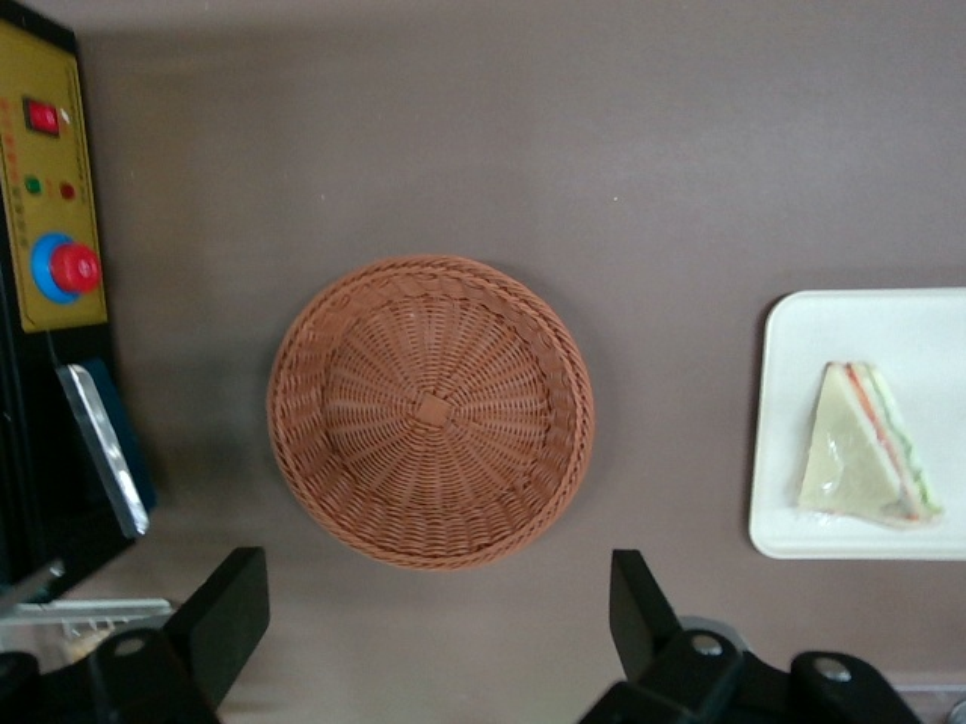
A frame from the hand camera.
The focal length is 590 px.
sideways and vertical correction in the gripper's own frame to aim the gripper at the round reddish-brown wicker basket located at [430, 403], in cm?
Left by 4 centimetres and down by 5 centimetres.
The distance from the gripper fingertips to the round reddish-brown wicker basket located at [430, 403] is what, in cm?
40 centimetres.
